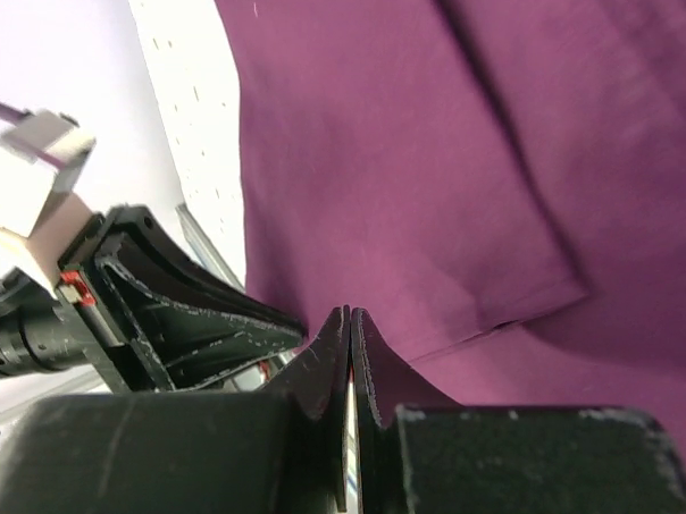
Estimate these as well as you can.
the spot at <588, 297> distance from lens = 12.1 centimetres
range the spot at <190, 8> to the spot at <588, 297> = 37.7 centimetres
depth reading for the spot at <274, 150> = 27.1 centimetres
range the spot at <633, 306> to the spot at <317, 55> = 16.9 centimetres
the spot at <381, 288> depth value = 20.3 centimetres
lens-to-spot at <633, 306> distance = 11.3 centimetres
